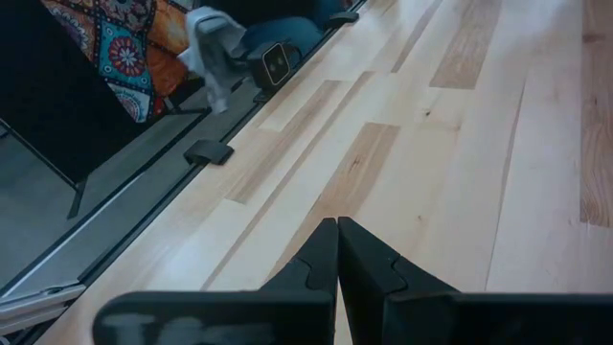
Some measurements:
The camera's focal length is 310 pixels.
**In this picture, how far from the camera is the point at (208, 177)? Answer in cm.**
32.2 centimeters

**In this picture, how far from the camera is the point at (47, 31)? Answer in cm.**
121.9 centimeters

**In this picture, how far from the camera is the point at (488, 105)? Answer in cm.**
30.0 centimeters

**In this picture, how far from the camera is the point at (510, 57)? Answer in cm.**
34.8 centimeters

